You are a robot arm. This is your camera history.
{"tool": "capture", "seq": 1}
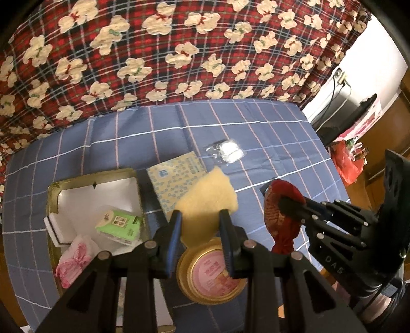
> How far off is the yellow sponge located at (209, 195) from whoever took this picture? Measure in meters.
0.123
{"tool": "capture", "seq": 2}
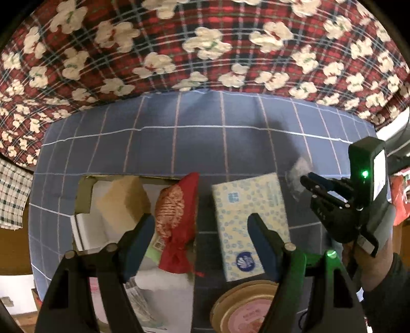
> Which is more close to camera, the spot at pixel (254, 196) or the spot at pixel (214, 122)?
spot at pixel (254, 196)
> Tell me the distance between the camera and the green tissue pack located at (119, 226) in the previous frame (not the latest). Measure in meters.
0.206
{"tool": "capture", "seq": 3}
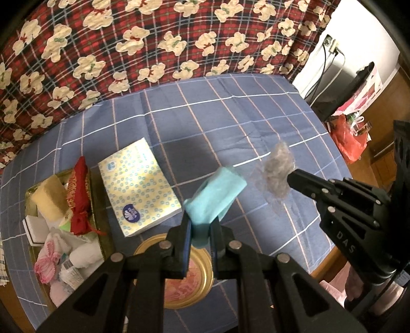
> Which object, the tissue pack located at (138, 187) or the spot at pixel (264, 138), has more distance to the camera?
spot at pixel (264, 138)
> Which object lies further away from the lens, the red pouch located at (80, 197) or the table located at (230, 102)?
table
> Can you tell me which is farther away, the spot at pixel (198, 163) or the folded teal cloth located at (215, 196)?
spot at pixel (198, 163)
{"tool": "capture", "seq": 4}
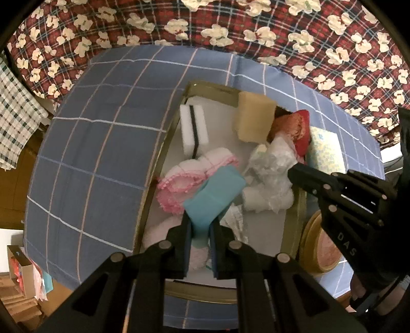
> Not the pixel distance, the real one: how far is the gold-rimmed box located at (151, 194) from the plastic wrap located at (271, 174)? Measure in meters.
0.130
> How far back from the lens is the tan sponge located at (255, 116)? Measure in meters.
0.173
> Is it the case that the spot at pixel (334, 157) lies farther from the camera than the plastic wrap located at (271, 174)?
Yes.
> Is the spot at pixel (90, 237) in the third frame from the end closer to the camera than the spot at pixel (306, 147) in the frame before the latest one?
Yes.
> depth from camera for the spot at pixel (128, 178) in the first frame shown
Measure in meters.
0.277
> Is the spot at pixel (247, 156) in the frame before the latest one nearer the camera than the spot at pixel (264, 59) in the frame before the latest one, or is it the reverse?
spot at pixel (247, 156) in the frame before the latest one
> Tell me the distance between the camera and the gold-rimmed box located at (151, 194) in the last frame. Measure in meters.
0.166
